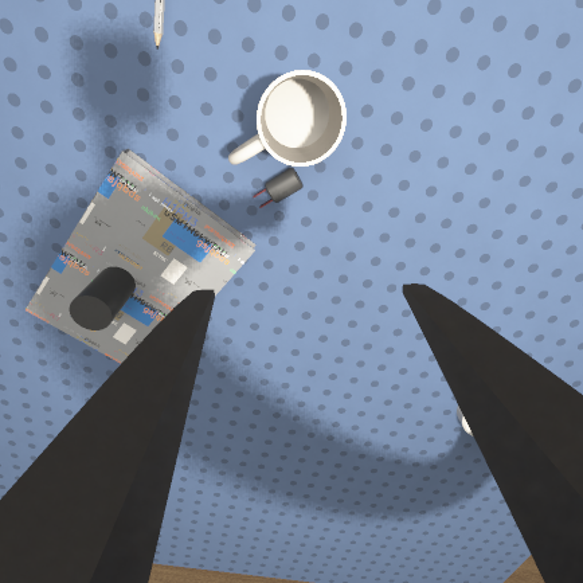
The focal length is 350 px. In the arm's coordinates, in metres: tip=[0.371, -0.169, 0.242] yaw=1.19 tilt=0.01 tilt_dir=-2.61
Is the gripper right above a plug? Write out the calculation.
Plug: pixel (281, 186)
Going straight down, the gripper lands at: (292, 175)
Gap right in the image ≈ -0.012 m
Gap up in the image ≈ -0.011 m
Image right, in the arm's axes = (cos(yaw), sin(yaw)) = (cos(1.19), sin(1.19)) = (0.372, 0.928)
Image up, in the arm's axes = (-sin(yaw), cos(yaw)) = (-0.928, 0.372)
Move = gap right × image right + gap up × image up = -0.012 × (0.372, 0.928) + (-0.011) × (-0.928, 0.372) = (0.006, -0.015) m
New position = tip + move = (0.371, -0.169) + (0.006, -0.015) = (0.377, -0.184) m
Length of the move = √(0.006² + (-0.015)²) = 0.016 m
Lined up (within 0.02 m)? 0.016 < 0.02, so yes
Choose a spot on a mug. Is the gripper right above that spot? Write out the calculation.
Mug: pixel (297, 120)
Going straight down, the gripper lands at: (292, 175)
Gap right in the image ≈ 0.006 m
Gap up in the image ≈ 0.048 m
Image right, in the arm's axes = (cos(yaw), sin(yaw)) = (cos(1.19), sin(1.19)) = (0.372, 0.928)
Image up, in the arm's axes = (-sin(yaw), cos(yaw)) = (-0.928, 0.372)
Move = gap right × image right + gap up × image up = 0.006 × (0.372, 0.928) + 0.048 × (-0.928, 0.372) = (-0.042, 0.023) m
New position = tip + move = (0.371, -0.169) + (-0.042, 0.023) = (0.329, -0.146) m
Length of the move = √((-0.042)² + 0.023²) = 0.048 m
Lined up (within 0.02 m)? 0.048 ≥ 0.02, so no
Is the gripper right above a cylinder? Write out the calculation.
Cylinder: pixel (102, 298)
Going straight down, the gripper lands at: (292, 175)
Gap right in the image ≈ -0.187 m
Gap up in the image ≈ -0.102 m
Image right, in the arm's axes = (cos(yaw), sin(yaw)) = (cos(1.19), sin(1.19)) = (0.372, 0.928)
Image up, in the arm's axes = (-sin(yaw), cos(yaw)) = (-0.928, 0.372)
Move = gap right × image right + gap up × image up = -0.187 × (0.372, 0.928) + (-0.102) × (-0.928, 0.372) = (0.025, -0.211) m
New position = tip + move = (0.371, -0.169) + (0.025, -0.211) = (0.396, -0.380) m
Length of the move = √(0.025² + (-0.211)²) = 0.212 m
Lined up (within 0.02 m)? 0.212 ≥ 0.02, so no
